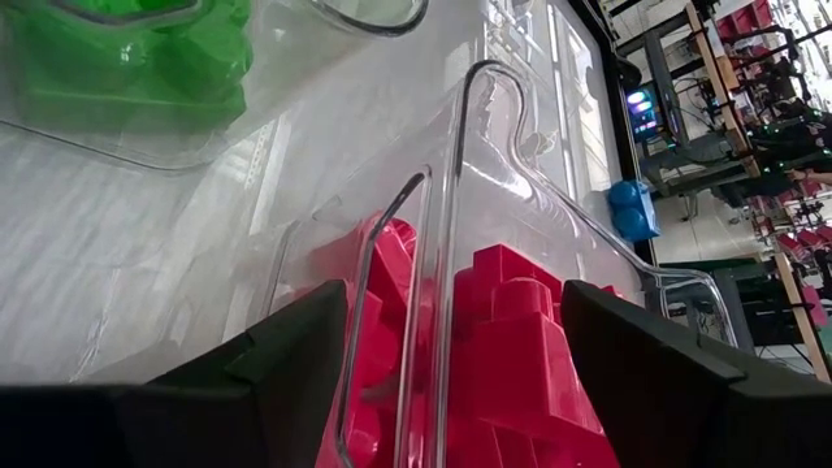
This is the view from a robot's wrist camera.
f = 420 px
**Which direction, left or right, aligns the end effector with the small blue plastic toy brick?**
Right.

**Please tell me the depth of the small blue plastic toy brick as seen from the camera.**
47.9 cm.

